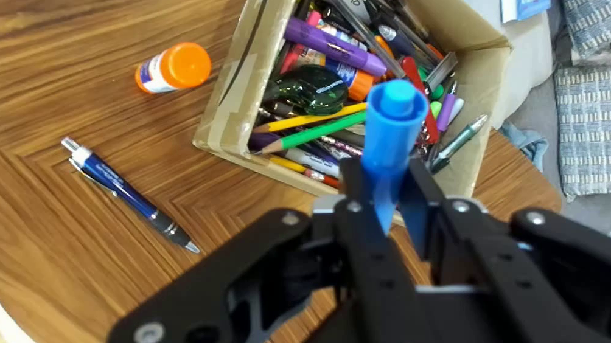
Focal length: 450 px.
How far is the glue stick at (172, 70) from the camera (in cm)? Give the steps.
Real size ≈ 2.6 cm
Edge pixels: (163, 51), (182, 88)
Size in the image = √((182 - 163)² + (88 - 51)²) = 42 px
Distance from the camera = focal length × real size / size in the image = 450 × 2.6 / 42 = 27.9 cm
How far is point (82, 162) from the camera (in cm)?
32.9
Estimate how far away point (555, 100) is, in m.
1.54
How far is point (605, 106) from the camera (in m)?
1.52
